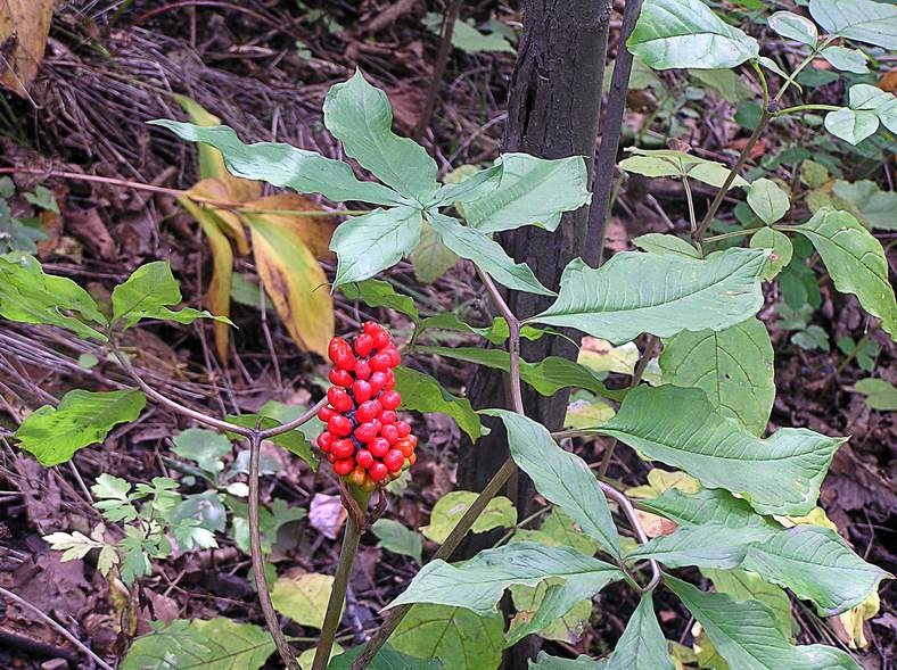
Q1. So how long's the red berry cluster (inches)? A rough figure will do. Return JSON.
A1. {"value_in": 2}

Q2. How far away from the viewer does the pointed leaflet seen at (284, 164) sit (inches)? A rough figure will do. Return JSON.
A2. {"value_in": 18}

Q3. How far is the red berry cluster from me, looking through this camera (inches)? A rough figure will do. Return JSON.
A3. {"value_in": 18}

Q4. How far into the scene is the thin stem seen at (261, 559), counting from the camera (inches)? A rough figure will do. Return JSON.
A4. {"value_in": 19}

